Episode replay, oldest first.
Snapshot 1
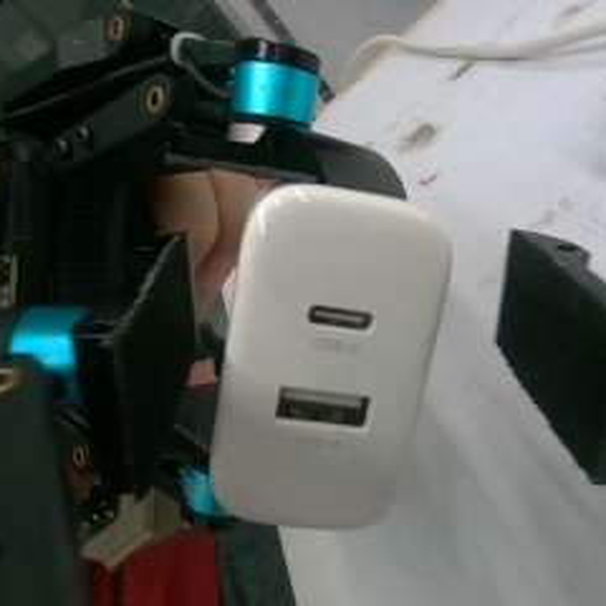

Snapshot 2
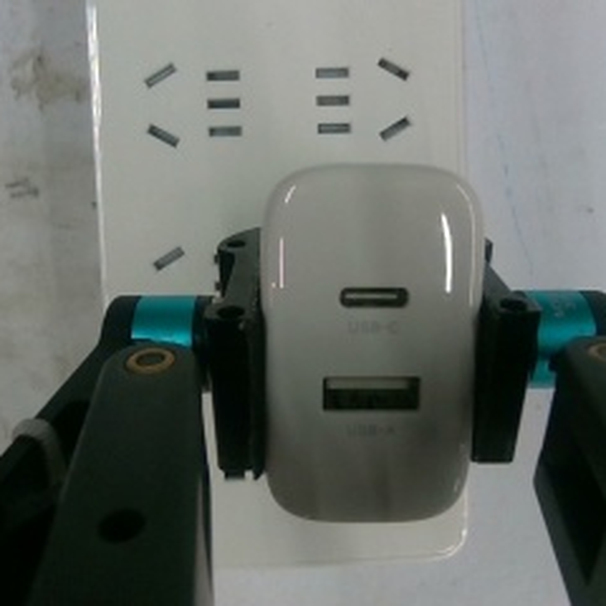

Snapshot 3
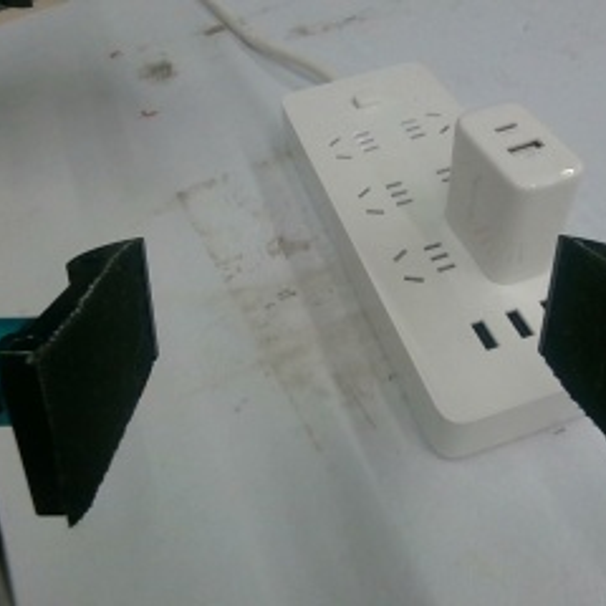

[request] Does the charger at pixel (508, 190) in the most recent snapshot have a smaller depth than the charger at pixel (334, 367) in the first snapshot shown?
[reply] No
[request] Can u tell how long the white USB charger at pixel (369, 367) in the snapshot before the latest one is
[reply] 0.060 meters
